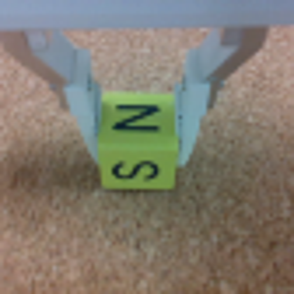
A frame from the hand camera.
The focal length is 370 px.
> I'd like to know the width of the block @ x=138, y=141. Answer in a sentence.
The block @ x=138, y=141 is roughly 3.5 centimetres across.
